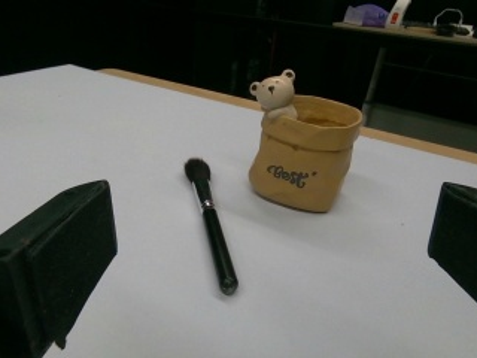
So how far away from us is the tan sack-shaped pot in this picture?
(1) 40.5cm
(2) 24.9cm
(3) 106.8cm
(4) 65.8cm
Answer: 2
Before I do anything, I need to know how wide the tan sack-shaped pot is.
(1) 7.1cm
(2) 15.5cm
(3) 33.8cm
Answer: 1
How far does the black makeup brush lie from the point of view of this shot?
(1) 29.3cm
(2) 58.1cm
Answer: 1
